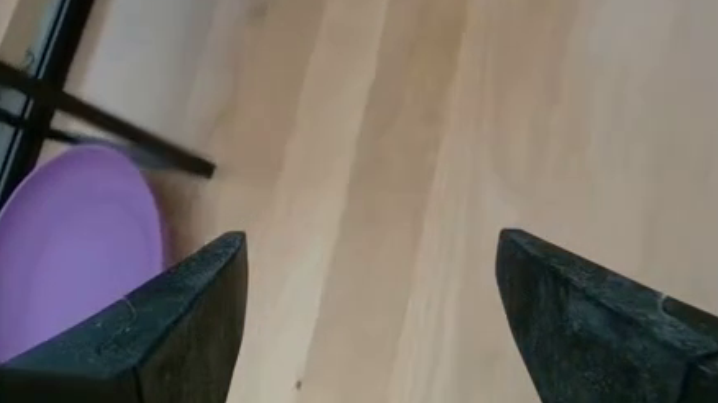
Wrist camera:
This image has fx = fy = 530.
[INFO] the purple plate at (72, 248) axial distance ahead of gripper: 25 cm
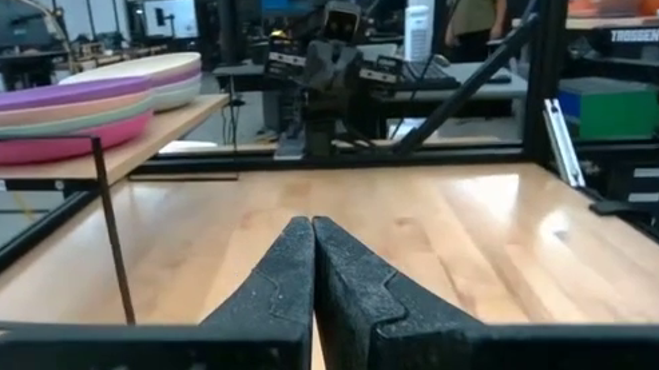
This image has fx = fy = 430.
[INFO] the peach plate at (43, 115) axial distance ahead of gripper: 24 cm
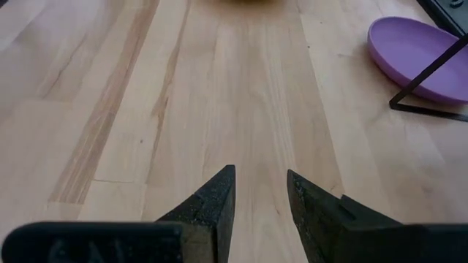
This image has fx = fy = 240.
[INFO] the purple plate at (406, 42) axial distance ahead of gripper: 34 cm
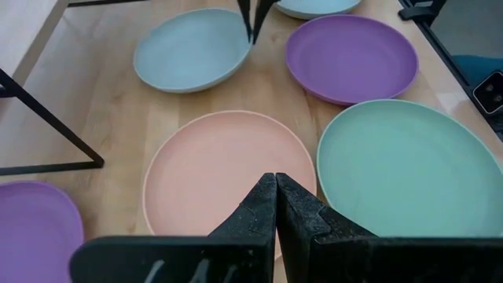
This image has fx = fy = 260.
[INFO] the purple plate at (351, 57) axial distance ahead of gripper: 34 cm
